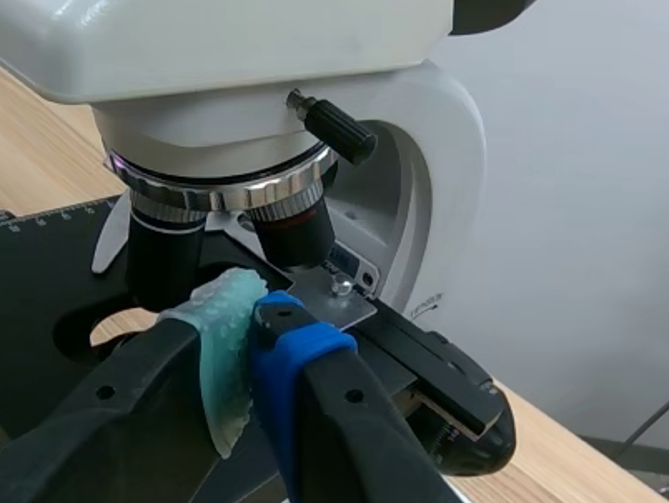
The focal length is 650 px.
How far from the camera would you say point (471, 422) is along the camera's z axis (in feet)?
0.785

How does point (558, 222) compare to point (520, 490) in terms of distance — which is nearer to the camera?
point (520, 490)

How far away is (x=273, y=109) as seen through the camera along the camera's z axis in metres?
0.149

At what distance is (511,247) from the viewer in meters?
1.335

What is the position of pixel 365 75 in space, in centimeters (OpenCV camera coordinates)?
(0.8, -4.4, 16.9)

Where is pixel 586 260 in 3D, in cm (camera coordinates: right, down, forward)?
(49.6, 2.0, 130.0)

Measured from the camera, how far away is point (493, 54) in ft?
3.838

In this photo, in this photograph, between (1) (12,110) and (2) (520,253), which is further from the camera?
(2) (520,253)

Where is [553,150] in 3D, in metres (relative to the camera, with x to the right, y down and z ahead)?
(0.398, -0.182, 1.219)

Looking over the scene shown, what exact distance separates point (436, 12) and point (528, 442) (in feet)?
1.289

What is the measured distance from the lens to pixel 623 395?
1.393 m

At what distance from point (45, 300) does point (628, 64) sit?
3.712 ft

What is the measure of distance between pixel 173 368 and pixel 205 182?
2.91 inches

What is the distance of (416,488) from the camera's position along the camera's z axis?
70 mm

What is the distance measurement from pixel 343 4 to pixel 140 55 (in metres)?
0.048

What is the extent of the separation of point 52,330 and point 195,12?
0.114 meters

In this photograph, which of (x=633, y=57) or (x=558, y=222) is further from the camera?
(x=558, y=222)

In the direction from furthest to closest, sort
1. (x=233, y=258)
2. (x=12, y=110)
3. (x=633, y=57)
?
1. (x=633, y=57)
2. (x=12, y=110)
3. (x=233, y=258)

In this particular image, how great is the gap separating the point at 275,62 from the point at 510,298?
132.8 centimetres

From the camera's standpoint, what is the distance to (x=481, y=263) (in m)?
1.376

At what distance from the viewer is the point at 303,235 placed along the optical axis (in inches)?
8.17

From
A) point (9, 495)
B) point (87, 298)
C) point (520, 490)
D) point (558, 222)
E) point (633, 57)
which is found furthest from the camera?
point (558, 222)

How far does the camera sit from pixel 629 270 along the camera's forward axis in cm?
128.4
